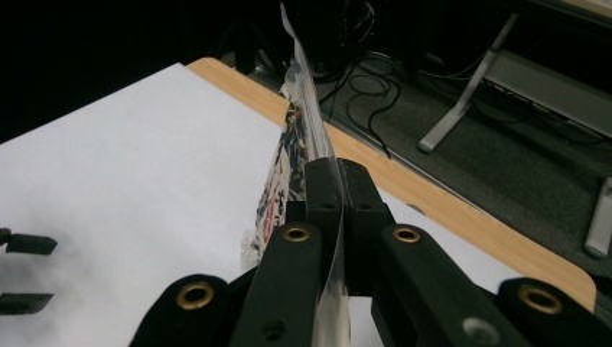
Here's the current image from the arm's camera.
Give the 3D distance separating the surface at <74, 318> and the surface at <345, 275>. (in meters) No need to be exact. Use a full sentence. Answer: The segment joining the surface at <74, 318> and the surface at <345, 275> has a length of 0.38 meters.
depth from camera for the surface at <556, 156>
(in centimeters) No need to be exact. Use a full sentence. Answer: The z-distance from the camera to the surface at <556, 156> is 148 centimeters.
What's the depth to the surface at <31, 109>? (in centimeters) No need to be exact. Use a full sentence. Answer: Along the camera's viewing axis, the surface at <31, 109> is 91 centimeters out.
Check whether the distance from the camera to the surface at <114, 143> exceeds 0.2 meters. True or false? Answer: True.
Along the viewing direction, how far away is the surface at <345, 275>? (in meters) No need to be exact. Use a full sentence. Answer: From the viewpoint of this photo, the surface at <345, 275> is 0.08 meters away.
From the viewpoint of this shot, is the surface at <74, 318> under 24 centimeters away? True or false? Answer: False.
